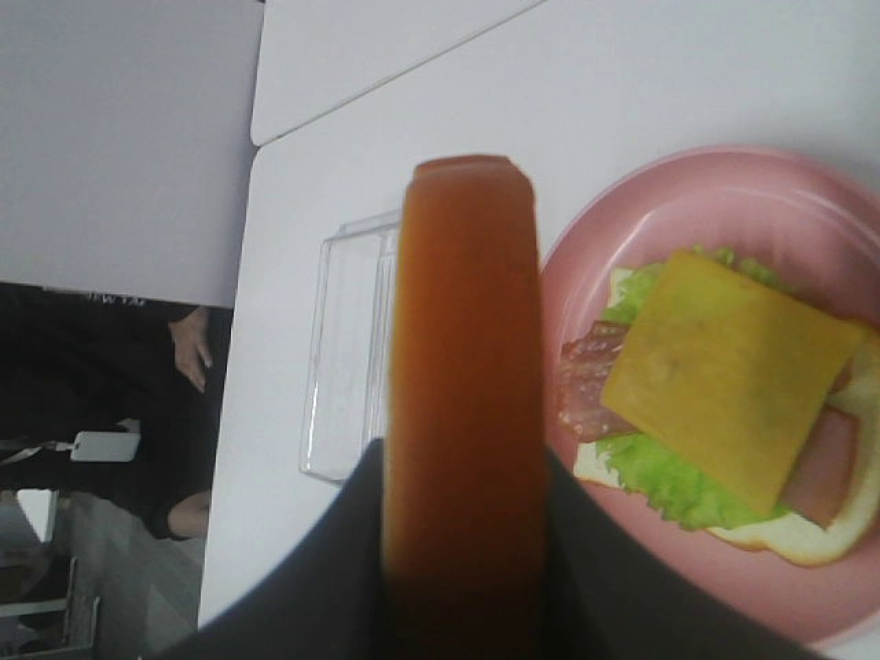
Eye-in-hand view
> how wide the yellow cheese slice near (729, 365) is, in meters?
0.087 m.
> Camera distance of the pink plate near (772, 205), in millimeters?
298 mm.
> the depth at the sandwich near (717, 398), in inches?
11.0 in.
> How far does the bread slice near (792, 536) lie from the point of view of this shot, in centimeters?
25.6 cm.
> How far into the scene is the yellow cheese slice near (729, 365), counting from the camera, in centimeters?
27.8 cm.
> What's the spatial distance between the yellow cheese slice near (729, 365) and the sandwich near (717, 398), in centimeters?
1.4 cm.
